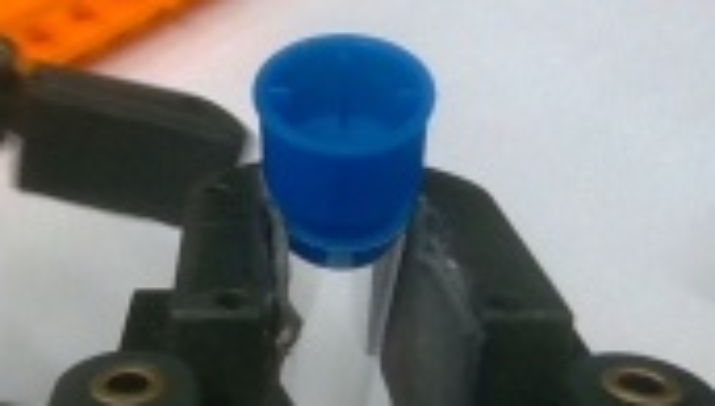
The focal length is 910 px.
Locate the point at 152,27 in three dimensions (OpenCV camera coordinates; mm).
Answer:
(-96, -82, 414)

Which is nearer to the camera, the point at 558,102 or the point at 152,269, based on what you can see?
the point at 152,269

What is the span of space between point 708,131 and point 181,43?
0.712ft

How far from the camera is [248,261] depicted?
78mm

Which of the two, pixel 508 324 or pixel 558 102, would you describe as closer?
pixel 508 324

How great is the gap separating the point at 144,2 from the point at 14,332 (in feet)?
0.563

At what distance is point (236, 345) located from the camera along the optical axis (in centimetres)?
7.3

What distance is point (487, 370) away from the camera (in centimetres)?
7.6

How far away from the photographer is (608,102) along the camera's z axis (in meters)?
0.352

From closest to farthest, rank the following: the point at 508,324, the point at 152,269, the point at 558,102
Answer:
the point at 508,324
the point at 152,269
the point at 558,102

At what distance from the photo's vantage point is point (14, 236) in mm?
321

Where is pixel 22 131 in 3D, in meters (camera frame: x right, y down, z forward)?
(-0.057, -0.012, 0.149)

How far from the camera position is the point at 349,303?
8.4 cm

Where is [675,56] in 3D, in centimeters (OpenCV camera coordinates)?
(12.1, -5.6, 36.8)

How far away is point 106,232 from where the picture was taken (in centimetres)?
31.9

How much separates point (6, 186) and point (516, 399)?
304mm

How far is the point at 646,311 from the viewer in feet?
0.923

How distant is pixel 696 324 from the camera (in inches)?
10.90

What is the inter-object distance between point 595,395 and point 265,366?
2.6cm

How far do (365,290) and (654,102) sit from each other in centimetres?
29.0

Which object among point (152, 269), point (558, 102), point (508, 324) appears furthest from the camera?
point (558, 102)

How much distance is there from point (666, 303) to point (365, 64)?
232 millimetres
